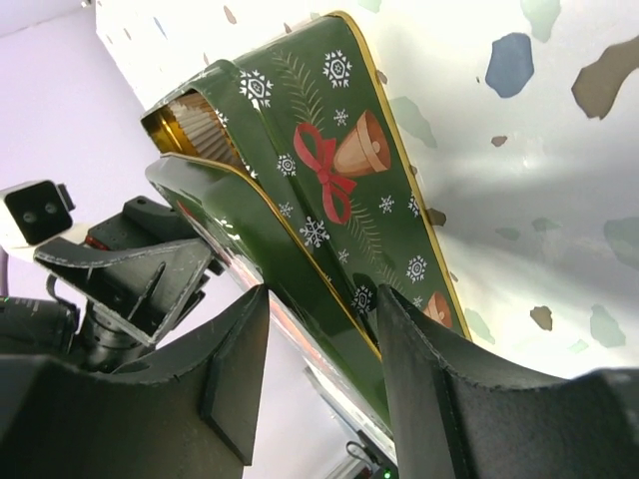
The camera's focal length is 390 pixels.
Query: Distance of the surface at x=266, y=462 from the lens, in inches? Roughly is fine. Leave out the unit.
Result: 34
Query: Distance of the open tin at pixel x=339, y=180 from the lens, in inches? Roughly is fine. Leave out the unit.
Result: 5
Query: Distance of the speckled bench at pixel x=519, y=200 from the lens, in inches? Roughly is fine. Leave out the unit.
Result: 4
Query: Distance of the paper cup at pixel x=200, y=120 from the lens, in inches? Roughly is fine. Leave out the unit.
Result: 8
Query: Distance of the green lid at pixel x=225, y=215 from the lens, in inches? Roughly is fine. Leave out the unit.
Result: 5
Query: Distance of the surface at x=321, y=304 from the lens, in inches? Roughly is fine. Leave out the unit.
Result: 5
